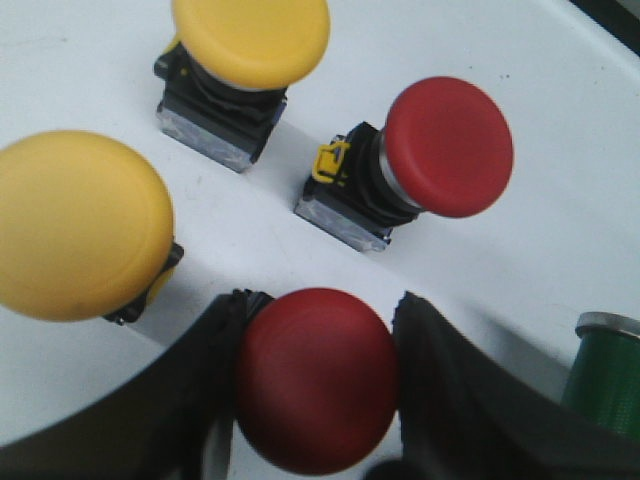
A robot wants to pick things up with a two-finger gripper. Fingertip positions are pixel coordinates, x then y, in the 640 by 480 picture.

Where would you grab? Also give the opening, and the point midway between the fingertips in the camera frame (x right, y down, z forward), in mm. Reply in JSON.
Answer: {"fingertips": [[349, 93], [452, 257]], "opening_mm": 61, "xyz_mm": [25, -13, 155]}

